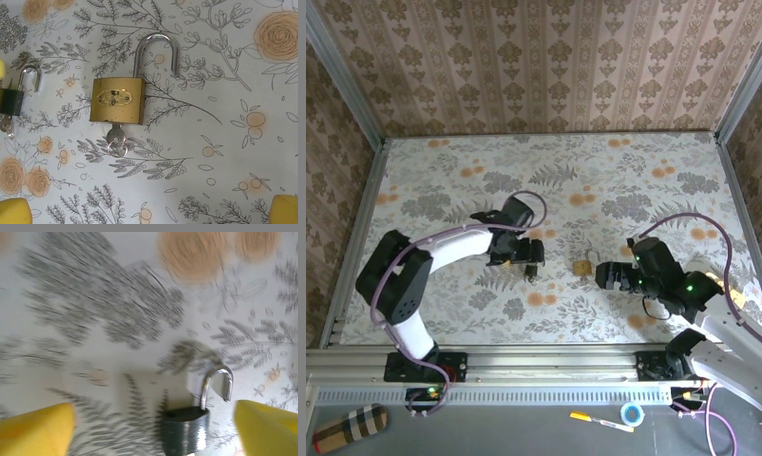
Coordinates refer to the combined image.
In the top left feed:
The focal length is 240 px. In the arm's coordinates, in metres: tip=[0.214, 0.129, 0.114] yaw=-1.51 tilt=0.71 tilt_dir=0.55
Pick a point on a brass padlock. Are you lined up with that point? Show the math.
Brass padlock: pixel (118, 100)
Where the gripper would land if lowered vertically: (199, 183)
Offset right in the picture ≈ -0.060 m
Offset up in the picture ≈ 0.068 m
Picture right, in the arm's axes = (cos(yaw), sin(yaw)) = (cos(-1.51), sin(-1.51)) = (0.061, -0.998)
Picture up, in the arm's axes = (-sin(yaw), cos(yaw)) = (0.998, 0.061)
Move = offset right × picture right + offset up × picture up = -0.060 × (0.061, -0.998) + 0.068 × (0.998, 0.061) = (0.064, 0.064) m
Goal = tip + move = (0.214, 0.129) + (0.064, 0.064) = (0.278, 0.193) m
Distance to move = √(0.064² + 0.064²) = 0.091 m
Lined up (within 0.02 m)? 0.091 ≥ 0.02, so no
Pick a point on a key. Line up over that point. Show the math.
Key: pixel (6, 125)
Where the gripper would land if lowered vertically: (199, 183)
Offset right in the picture ≈ -0.208 m
Offset up in the picture ≈ 0.058 m
Picture right, in the arm's axes = (cos(yaw), sin(yaw)) = (cos(-1.51), sin(-1.51)) = (0.061, -0.998)
Picture up, in the arm's axes = (-sin(yaw), cos(yaw)) = (0.998, 0.061)
Move = offset right × picture right + offset up × picture up = -0.208 × (0.061, -0.998) + 0.058 × (0.998, 0.061) = (0.045, 0.211) m
Goal = tip + move = (0.214, 0.129) + (0.045, 0.211) = (0.259, 0.340) m
Distance to move = √(0.045² + 0.211²) = 0.216 m
Lined up before the move (within 0.02 m)? 0.216 ≥ 0.02, so no
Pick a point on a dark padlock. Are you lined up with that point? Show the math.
Dark padlock: pixel (11, 101)
Where the gripper would land if lowered vertically: (199, 183)
Offset right in the picture ≈ -0.195 m
Offset up in the picture ≈ 0.083 m
Picture right, in the arm's axes = (cos(yaw), sin(yaw)) = (cos(-1.51), sin(-1.51)) = (0.061, -0.998)
Picture up, in the arm's axes = (-sin(yaw), cos(yaw)) = (0.998, 0.061)
Move = offset right × picture right + offset up × picture up = -0.195 × (0.061, -0.998) + 0.083 × (0.998, 0.061) = (0.071, 0.200) m
Goal = tip + move = (0.214, 0.129) + (0.071, 0.200) = (0.285, 0.329) m
Distance to move = √(0.071² + 0.200²) = 0.212 m
Lined up (within 0.02 m)? 0.212 ≥ 0.02, so no
